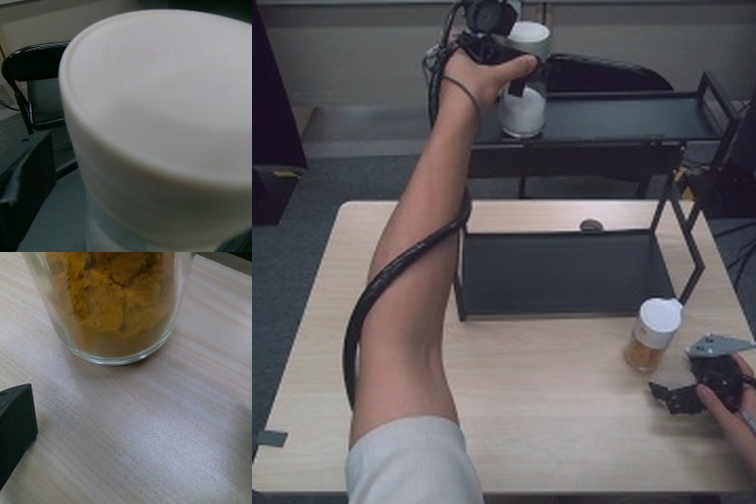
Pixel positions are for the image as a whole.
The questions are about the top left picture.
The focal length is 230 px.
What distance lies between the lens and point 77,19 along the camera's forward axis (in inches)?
53.87

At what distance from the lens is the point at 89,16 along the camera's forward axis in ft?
4.603

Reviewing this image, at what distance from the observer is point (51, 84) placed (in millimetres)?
948

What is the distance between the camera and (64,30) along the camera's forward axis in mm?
1365

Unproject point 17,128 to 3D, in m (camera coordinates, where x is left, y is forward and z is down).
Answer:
(0.645, 1.362, 0.016)

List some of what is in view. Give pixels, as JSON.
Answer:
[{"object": "white lid", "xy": [201, 114]}, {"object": "black chair", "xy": [38, 79]}]

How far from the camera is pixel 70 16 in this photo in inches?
52.49

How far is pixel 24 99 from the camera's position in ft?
2.987

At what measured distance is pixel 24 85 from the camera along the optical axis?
0.935 m

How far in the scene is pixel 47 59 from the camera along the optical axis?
756 millimetres
